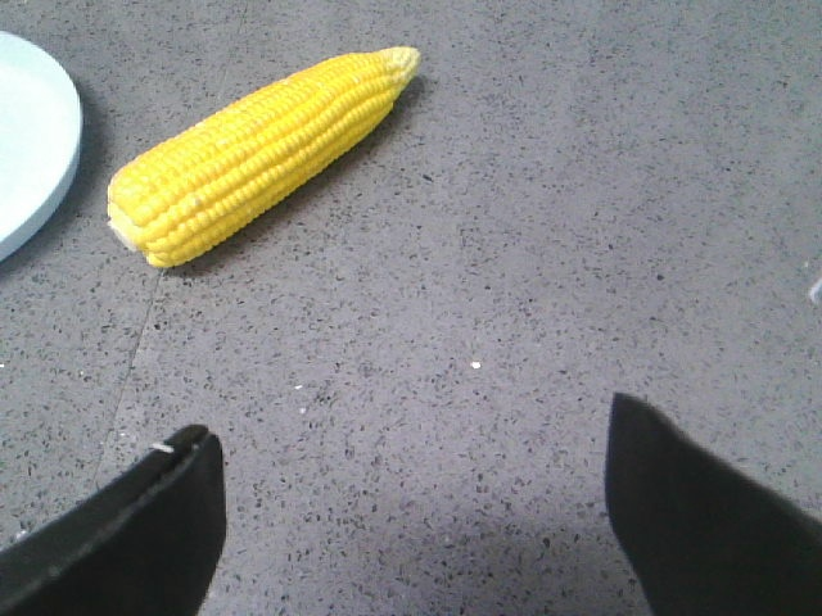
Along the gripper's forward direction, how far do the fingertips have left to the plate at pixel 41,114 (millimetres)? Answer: approximately 259 millimetres
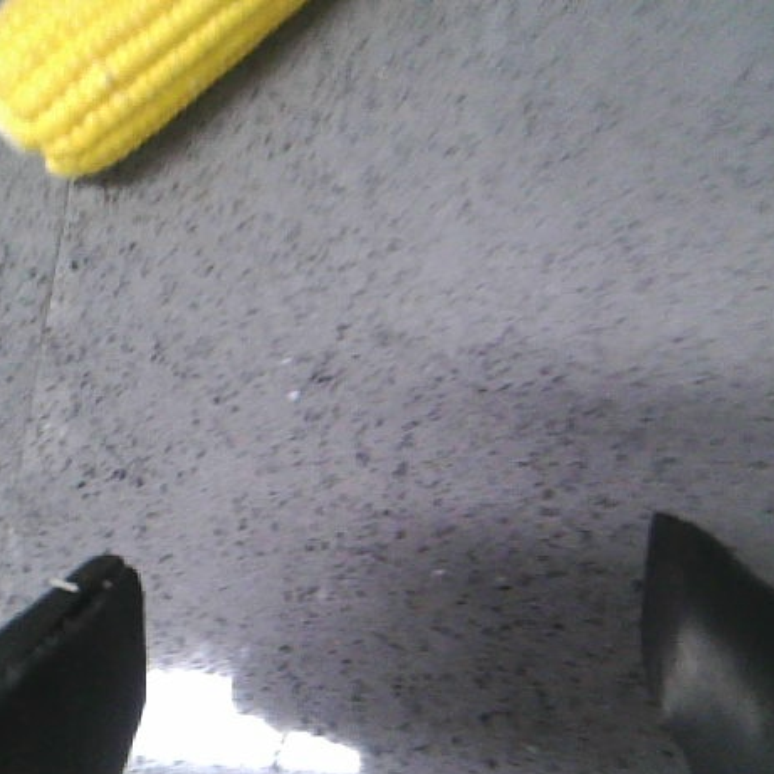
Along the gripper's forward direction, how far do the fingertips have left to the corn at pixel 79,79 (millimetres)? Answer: approximately 138 millimetres
